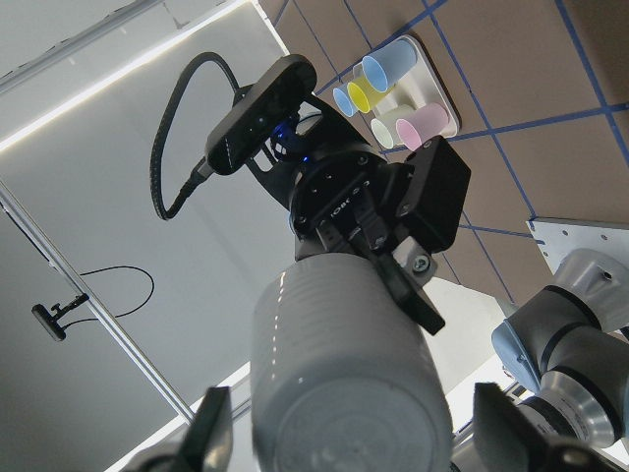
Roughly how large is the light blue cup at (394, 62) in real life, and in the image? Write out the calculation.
True size ~ 10.6 cm
Edges: (366, 78), (415, 51)
Apparent size = sqrt((415 - 366)**2 + (78 - 51)**2) = 56 px
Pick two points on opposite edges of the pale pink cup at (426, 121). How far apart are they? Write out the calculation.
True size ~ 9.9 cm
Edges: (401, 138), (444, 109)
Apparent size = sqrt((444 - 401)**2 + (138 - 109)**2) = 52 px
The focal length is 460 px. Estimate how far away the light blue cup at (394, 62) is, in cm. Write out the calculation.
Distance = focal length * true size / apparent size = 460 * 10.6 / 56 = 87.1 cm
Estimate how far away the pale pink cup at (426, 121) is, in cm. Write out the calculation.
Distance = focal length * true size / apparent size = 460 * 9.9 / 52 = 87.6 cm
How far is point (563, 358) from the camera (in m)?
0.645
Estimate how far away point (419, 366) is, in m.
0.142
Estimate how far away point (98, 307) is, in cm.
136.4
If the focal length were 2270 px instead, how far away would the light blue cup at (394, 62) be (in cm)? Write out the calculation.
Distance = focal length * true size / apparent size = 2270 * 10.6 / 56 = 429.7 cm
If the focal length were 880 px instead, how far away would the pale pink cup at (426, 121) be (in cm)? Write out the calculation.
Distance = focal length * true size / apparent size = 880 * 9.9 / 52 = 167.5 cm
